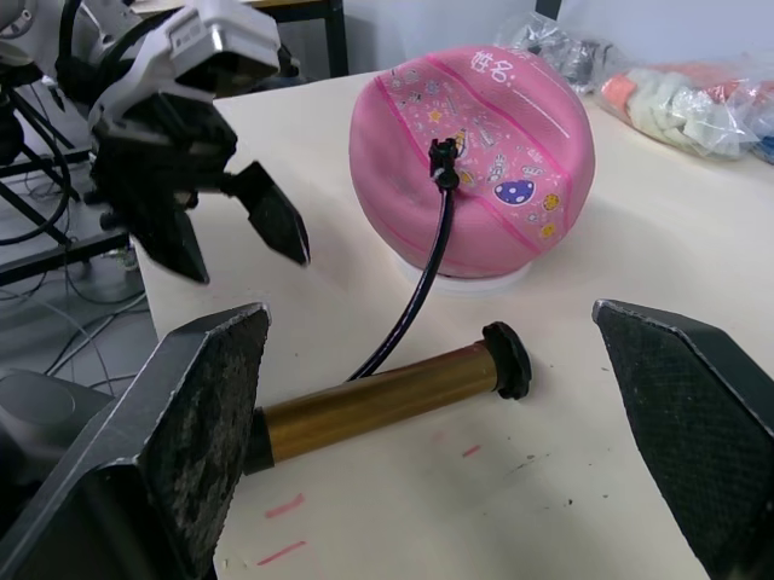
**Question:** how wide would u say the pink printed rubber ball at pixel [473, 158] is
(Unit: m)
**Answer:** Around 0.150 m, I'd say.

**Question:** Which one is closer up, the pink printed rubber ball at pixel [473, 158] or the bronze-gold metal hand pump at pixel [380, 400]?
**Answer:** It's the bronze-gold metal hand pump.

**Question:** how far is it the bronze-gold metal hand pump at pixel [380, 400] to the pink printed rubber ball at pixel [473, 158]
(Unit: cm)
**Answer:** My estimate is 16.1 cm.

